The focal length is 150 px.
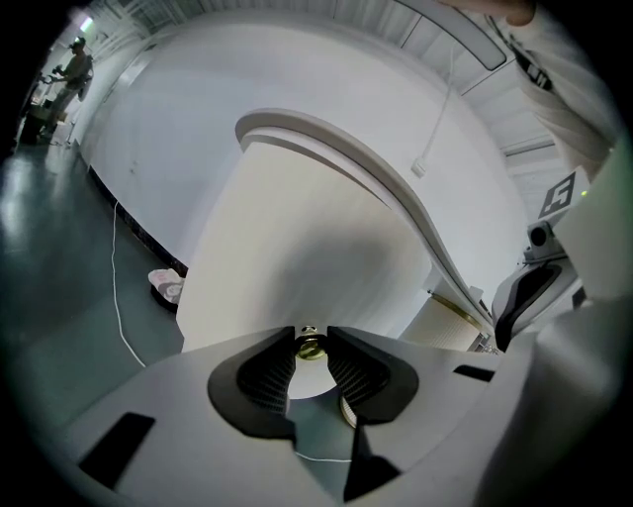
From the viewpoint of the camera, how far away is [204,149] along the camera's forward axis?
0.650m

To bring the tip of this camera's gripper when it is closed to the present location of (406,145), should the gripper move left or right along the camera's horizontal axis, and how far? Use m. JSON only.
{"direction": "right", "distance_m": 0.554}

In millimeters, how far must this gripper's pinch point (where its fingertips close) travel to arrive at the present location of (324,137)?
182

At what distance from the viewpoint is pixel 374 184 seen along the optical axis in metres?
0.160

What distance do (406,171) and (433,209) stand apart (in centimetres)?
30.2

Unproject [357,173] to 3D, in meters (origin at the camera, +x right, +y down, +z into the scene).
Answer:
(0.048, -0.090, 0.156)

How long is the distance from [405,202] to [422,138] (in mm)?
1068

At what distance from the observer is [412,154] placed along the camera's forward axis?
0.731 meters

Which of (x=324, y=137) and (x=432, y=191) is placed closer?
(x=324, y=137)

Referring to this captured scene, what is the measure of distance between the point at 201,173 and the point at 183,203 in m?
0.209

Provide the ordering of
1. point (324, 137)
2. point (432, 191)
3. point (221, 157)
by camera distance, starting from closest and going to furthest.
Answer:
1. point (324, 137)
2. point (221, 157)
3. point (432, 191)

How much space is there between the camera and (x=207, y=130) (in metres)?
0.628

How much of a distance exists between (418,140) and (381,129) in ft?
0.920

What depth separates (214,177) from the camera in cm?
68.6

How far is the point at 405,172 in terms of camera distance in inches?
29.34

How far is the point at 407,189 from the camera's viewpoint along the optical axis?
0.148 meters

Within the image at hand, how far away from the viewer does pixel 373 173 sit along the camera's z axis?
15.4cm

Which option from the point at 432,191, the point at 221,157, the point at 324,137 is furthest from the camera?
the point at 432,191

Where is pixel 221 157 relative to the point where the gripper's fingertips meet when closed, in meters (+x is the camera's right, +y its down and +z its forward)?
(-0.540, -0.584, 0.560)

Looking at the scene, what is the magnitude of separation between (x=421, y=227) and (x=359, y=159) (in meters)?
0.134

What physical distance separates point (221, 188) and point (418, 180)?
3.795 feet

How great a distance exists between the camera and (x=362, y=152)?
13.5 cm

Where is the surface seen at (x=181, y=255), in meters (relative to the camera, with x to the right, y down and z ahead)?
(-0.838, 0.021, 0.744)

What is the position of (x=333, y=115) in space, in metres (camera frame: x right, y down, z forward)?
(0.102, -0.783, 0.669)
